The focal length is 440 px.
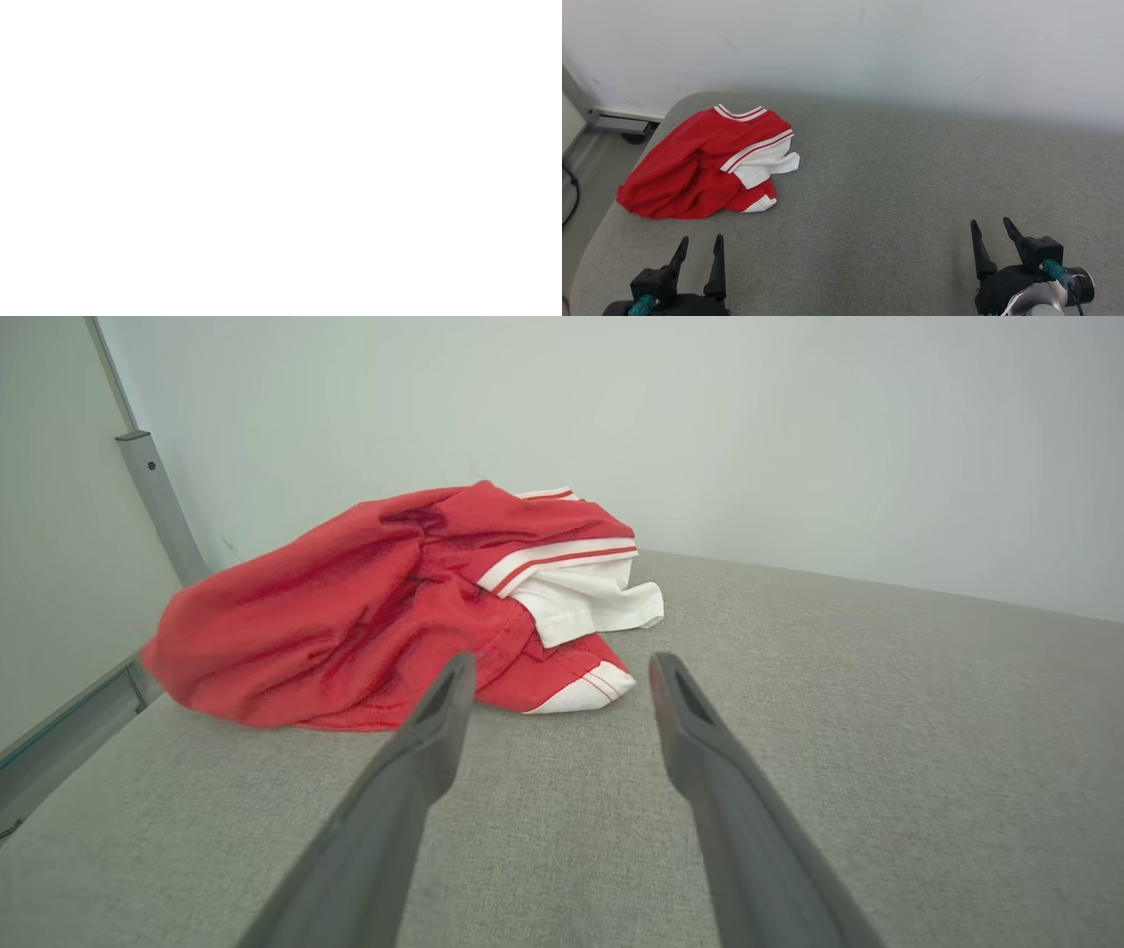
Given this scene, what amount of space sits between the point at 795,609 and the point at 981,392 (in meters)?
0.399

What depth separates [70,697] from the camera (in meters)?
0.614

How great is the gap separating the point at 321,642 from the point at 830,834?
265 mm

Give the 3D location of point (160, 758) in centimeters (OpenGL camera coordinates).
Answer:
(-21.9, -6.9, -22.9)

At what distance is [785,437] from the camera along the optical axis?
0.527m

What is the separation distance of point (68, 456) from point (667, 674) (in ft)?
2.818

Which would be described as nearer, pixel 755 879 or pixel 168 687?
pixel 755 879

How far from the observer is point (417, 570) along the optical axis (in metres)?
0.246

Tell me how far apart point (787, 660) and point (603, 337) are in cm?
42.2

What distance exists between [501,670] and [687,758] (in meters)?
0.168

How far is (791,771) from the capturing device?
23.0 cm

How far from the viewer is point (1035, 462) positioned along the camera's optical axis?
500 millimetres

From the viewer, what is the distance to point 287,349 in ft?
1.784

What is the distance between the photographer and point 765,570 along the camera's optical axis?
1.413 ft

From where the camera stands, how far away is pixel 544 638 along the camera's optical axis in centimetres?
25.8

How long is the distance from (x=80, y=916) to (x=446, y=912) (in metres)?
0.153

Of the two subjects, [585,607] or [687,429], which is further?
[687,429]

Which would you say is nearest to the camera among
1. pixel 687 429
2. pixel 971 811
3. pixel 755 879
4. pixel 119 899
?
pixel 755 879

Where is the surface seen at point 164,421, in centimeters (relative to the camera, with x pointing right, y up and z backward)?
(-60.6, 32.0, -62.1)

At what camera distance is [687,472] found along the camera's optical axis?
1.856ft

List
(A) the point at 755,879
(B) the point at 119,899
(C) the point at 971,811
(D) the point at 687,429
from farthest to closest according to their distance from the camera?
(D) the point at 687,429 → (C) the point at 971,811 → (B) the point at 119,899 → (A) the point at 755,879

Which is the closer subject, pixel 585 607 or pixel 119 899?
pixel 119 899

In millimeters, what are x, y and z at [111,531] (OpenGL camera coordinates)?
(-680, 151, -615)
